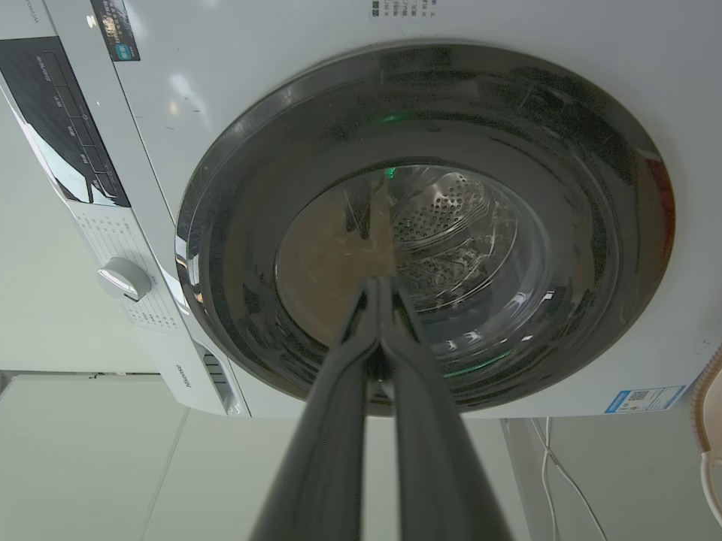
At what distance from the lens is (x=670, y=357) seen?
507mm

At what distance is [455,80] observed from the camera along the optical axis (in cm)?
26.9

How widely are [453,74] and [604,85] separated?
0.446ft

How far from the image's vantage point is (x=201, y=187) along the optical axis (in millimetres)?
335

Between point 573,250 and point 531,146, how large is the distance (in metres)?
0.132

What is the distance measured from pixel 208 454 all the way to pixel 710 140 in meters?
1.545

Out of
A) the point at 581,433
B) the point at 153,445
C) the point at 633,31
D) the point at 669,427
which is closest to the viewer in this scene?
the point at 633,31

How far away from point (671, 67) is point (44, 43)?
1.768ft

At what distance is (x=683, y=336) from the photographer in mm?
482

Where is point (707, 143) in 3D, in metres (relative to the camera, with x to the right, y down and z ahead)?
(0.320, -0.118, 0.321)

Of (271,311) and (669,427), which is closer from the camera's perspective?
(271,311)

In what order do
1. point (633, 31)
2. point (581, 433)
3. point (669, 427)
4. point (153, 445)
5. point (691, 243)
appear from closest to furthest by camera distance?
point (633, 31), point (691, 243), point (669, 427), point (581, 433), point (153, 445)

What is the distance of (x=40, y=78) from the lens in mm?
346

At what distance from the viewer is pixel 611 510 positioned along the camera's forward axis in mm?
804

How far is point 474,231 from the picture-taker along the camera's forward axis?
1.397 feet

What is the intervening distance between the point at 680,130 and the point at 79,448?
1902 mm

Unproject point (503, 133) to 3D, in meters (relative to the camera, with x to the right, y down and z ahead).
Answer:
(0.112, -0.109, 0.288)

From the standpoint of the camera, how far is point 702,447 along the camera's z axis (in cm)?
40.5

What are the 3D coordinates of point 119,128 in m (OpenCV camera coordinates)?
(-0.233, -0.138, 0.362)

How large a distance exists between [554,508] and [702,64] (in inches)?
48.19

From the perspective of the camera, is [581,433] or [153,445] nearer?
[581,433]

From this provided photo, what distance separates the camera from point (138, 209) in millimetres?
414
